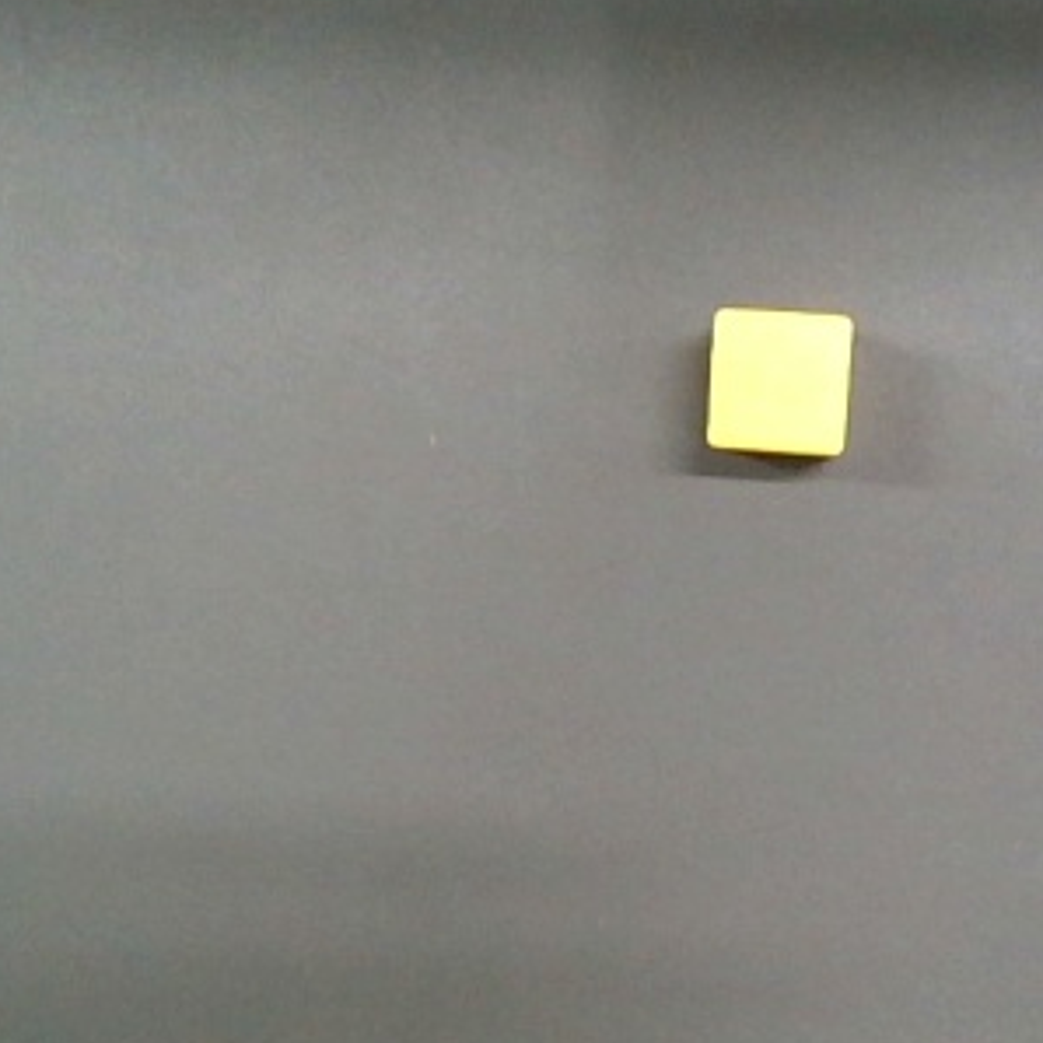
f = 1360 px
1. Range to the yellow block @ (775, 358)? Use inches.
about 19.2 inches
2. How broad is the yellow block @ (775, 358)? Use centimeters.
about 4.9 centimeters
